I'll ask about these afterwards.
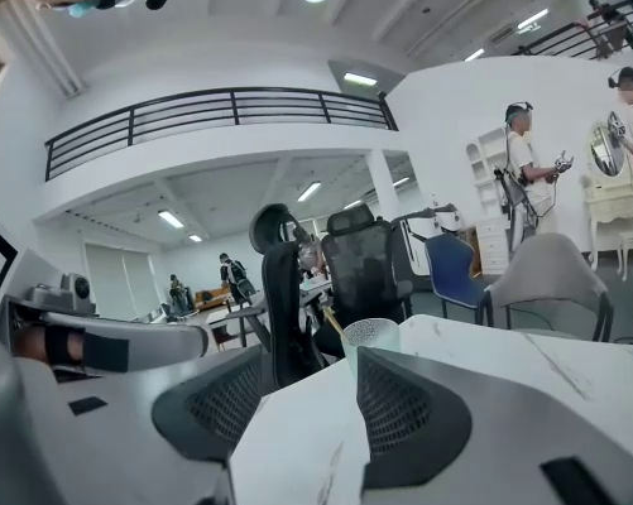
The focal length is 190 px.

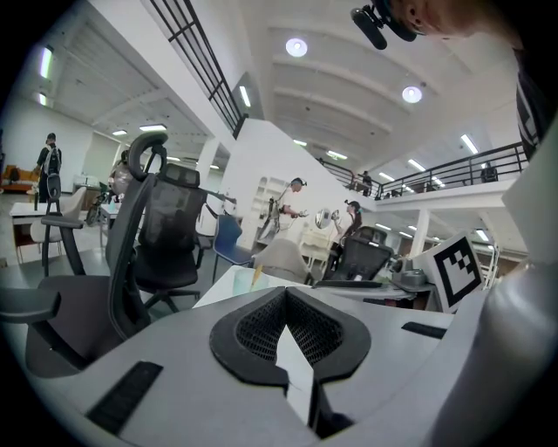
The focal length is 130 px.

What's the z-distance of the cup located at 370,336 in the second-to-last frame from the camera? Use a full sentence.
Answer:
The camera's distance to the cup located at 370,336 in the second-to-last frame comes out to 24 centimetres.
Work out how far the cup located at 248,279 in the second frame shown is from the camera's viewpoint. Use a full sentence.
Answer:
The camera is separated from the cup located at 248,279 in the second frame shown by 27 centimetres.
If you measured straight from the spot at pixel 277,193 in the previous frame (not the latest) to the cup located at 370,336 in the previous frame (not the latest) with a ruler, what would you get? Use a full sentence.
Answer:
Measured point to point, the spot at pixel 277,193 in the previous frame (not the latest) and the cup located at 370,336 in the previous frame (not the latest) are 465 centimetres apart.
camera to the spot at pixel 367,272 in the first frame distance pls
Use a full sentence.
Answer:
Relative to the camera, the spot at pixel 367,272 in the first frame sits at a depth of 124 centimetres.
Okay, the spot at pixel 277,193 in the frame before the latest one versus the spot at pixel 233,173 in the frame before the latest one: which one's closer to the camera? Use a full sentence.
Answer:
Measured from the camera, the closer of the spot at pixel 277,193 in the frame before the latest one and the spot at pixel 233,173 in the frame before the latest one is the spot at pixel 233,173 in the frame before the latest one.
